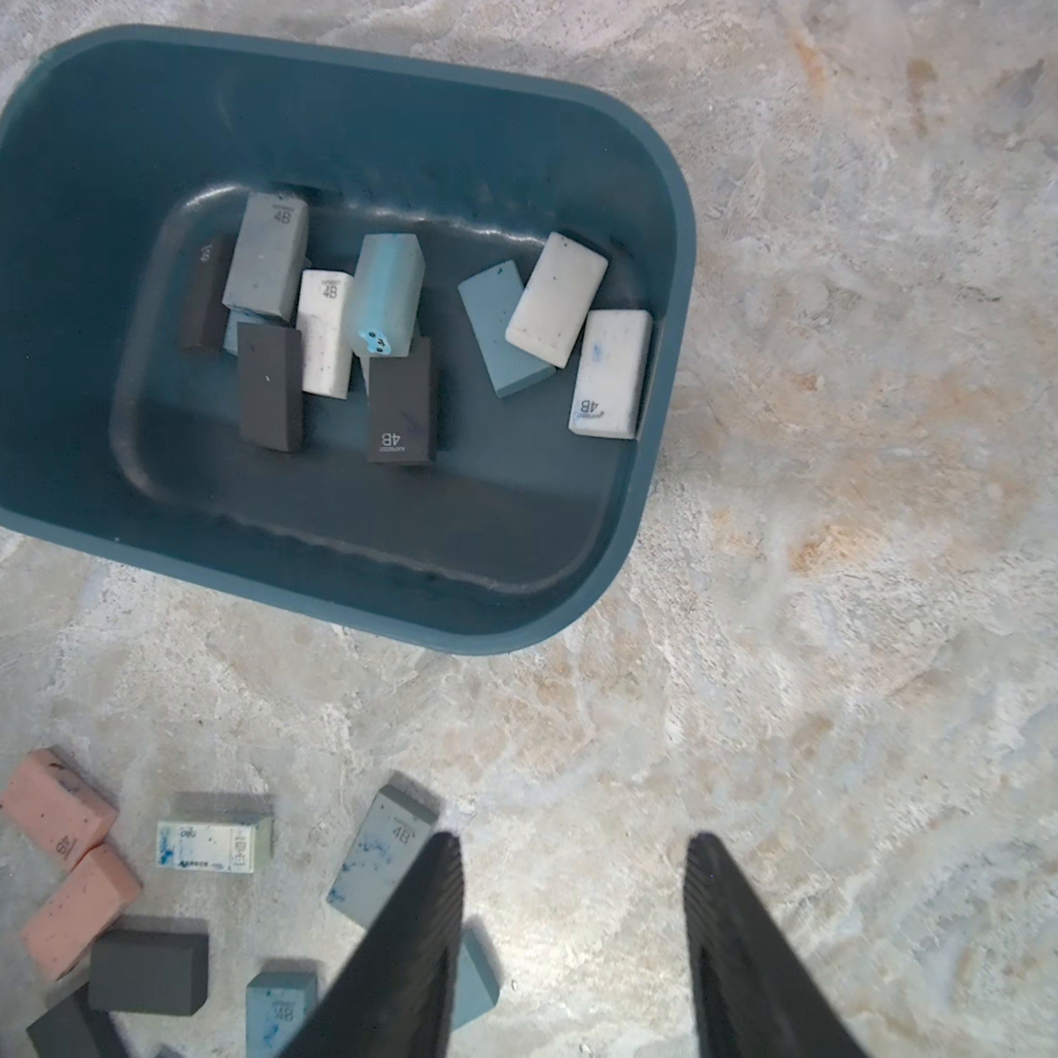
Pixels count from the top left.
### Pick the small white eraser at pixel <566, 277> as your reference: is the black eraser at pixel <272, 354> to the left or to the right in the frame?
left

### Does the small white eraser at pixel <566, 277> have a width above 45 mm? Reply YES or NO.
NO.

